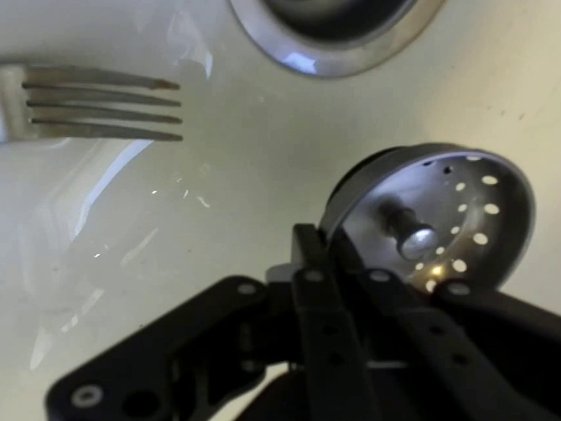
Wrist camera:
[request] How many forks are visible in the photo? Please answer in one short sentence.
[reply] There is one fork visible.
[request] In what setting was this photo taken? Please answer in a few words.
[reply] Inside a white sink
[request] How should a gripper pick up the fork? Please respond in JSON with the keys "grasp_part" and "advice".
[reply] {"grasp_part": "handle", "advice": "Grip the handle firmly from either side and avoid pressing on the tines."}
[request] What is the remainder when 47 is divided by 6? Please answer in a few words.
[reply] The remainder is 5
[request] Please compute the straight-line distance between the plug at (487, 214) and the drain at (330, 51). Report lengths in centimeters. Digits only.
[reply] 8.9
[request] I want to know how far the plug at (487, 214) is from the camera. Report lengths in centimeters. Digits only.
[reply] 18.5
